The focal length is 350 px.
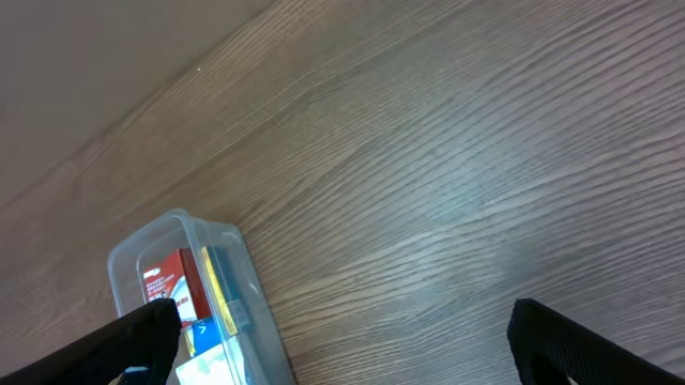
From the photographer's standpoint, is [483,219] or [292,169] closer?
[483,219]

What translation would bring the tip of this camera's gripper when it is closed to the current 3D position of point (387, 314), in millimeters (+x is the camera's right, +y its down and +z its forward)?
(53, 99, 279)

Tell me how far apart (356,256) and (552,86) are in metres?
0.265

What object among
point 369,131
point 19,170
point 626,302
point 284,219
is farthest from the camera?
point 19,170

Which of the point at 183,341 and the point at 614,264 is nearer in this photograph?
the point at 614,264

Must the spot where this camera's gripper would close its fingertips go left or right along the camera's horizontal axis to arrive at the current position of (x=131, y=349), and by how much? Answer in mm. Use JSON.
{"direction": "left", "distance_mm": 45}

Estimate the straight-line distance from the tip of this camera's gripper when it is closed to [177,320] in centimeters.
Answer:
4.5

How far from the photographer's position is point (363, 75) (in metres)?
0.419

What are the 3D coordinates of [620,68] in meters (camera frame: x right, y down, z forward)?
(0.259, -0.113, 0.317)

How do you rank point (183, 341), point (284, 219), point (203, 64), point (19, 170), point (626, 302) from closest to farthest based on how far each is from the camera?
point (626, 302) < point (284, 219) < point (183, 341) < point (203, 64) < point (19, 170)

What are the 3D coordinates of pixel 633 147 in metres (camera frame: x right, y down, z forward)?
(0.262, -0.039, 0.307)

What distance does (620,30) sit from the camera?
321mm

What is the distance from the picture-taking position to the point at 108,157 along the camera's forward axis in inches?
23.24

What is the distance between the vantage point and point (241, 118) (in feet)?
1.591

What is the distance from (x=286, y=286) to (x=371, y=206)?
0.476 ft

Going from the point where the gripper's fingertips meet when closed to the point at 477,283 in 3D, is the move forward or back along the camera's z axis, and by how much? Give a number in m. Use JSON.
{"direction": "forward", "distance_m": 0.248}

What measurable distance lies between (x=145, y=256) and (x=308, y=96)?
0.284 m

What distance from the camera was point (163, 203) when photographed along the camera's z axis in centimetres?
52.6

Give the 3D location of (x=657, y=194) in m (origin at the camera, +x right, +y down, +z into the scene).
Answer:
(0.274, 0.003, 0.296)

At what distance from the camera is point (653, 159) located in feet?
0.984

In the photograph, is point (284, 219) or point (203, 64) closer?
point (284, 219)

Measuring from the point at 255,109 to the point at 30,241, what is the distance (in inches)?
21.33

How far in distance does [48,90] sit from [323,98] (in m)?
0.472

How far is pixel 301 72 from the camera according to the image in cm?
45.5

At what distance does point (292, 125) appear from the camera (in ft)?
1.477

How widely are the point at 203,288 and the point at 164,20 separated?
0.380m

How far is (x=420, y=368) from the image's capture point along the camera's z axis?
35.4cm
